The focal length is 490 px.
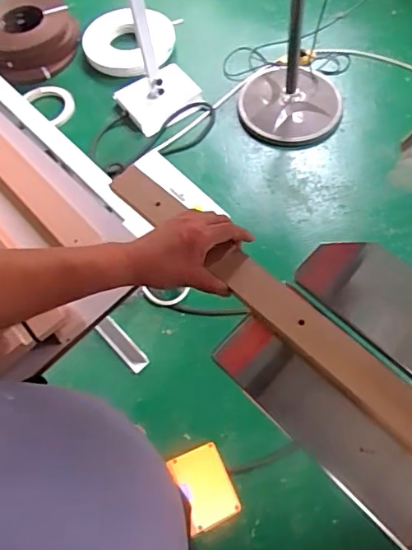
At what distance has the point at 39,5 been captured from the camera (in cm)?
193.2

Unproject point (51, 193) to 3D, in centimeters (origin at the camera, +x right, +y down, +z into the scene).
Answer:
(-29.8, -16.1, 97.7)

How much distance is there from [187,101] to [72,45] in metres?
0.56

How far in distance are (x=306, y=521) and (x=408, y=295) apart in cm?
96.0

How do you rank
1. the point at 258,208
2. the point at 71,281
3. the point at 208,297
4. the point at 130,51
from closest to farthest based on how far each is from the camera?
the point at 71,281
the point at 208,297
the point at 258,208
the point at 130,51

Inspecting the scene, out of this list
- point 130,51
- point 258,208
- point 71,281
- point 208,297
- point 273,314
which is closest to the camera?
point 71,281

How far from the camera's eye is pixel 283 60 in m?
1.97

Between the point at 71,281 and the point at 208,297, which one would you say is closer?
the point at 71,281

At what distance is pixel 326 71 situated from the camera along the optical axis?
1972mm

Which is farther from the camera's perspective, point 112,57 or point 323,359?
point 112,57

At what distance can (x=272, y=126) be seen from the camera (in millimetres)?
1838

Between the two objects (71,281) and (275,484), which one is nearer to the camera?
(71,281)

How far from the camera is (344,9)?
207.5 centimetres

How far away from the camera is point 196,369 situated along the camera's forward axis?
1.54 metres

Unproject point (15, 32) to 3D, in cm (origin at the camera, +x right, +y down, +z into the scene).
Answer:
(-77.8, -99.1, 198.0)

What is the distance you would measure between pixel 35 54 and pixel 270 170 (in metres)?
1.09

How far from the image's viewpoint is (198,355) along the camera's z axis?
5.101 feet

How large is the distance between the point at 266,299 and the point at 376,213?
1230mm

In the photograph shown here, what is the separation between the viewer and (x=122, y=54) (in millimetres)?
1969

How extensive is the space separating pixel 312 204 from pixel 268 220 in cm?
17.1

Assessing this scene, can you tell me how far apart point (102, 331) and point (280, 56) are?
4.387 feet

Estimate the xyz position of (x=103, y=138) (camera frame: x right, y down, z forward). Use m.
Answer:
(-0.400, -0.535, 1.920)

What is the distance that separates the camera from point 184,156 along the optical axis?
5.965 feet
